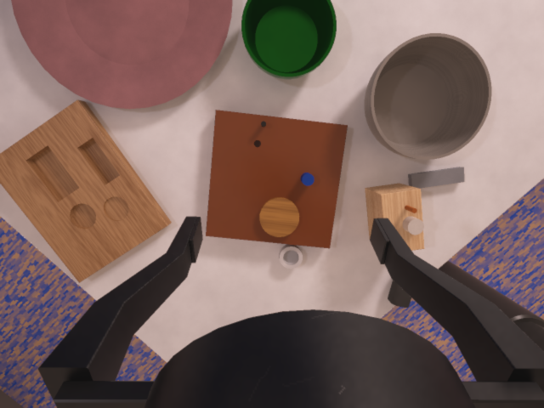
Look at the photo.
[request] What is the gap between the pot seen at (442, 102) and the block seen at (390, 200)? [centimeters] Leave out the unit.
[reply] 3.3
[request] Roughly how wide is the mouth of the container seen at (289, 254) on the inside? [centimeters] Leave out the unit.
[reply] 2.1
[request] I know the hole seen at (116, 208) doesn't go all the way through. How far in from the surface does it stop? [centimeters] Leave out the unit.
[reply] 0.4
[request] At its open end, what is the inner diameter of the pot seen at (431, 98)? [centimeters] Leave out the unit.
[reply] 12.6
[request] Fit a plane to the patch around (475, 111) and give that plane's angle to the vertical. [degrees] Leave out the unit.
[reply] 4
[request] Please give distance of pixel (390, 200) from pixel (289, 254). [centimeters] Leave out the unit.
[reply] 15.0
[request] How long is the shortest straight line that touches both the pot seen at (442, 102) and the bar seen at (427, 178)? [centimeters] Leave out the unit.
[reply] 2.8
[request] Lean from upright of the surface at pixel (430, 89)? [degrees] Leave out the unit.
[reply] 90
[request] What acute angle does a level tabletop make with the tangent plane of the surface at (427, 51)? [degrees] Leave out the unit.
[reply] 73
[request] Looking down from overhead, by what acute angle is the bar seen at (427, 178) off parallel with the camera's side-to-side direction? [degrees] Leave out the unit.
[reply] 8
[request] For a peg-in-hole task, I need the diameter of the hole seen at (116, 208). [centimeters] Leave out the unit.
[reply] 3.1
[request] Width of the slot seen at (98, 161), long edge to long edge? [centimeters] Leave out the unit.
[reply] 2.3
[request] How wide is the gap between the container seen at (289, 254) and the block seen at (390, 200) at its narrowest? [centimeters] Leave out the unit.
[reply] 9.4
